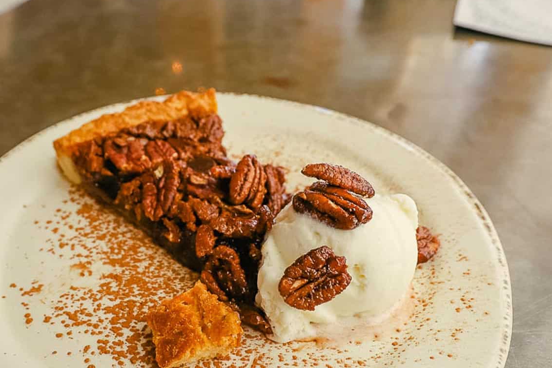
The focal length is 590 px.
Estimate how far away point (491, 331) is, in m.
0.191
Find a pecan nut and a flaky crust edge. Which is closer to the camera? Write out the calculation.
Pecan nut: pixel (333, 206), depth ≈ 20.3 cm
Flaky crust edge: pixel (131, 120), depth ≈ 28.4 cm
Depths: 20.3 < 28.4
Closer: pecan nut
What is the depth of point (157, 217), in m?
0.245
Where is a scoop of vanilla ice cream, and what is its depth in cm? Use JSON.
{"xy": [365, 265], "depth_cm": 20.5}
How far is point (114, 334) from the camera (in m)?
0.207
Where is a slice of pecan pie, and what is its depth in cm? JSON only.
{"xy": [182, 187], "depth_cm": 25.0}
